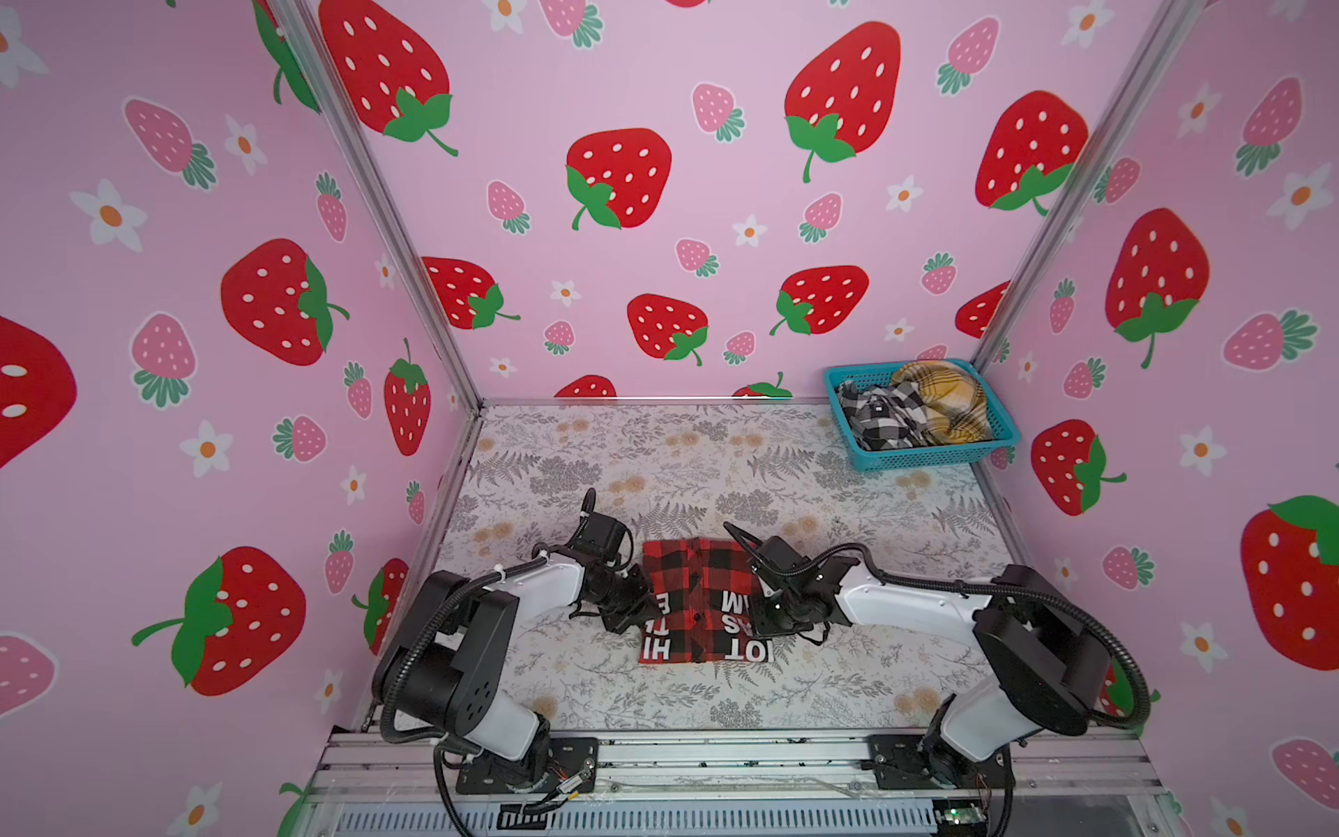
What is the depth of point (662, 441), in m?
1.166
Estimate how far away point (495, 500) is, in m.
1.060
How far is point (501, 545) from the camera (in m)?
0.993
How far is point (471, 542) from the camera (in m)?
0.995
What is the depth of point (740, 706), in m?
0.809
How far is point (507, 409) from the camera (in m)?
1.223
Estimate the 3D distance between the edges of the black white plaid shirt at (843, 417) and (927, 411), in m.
0.201
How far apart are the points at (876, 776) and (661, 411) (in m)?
0.820
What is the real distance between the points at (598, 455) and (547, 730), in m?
0.574
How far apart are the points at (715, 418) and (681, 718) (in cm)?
64.6
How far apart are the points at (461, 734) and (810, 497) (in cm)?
78.1
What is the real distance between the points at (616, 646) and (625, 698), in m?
0.084
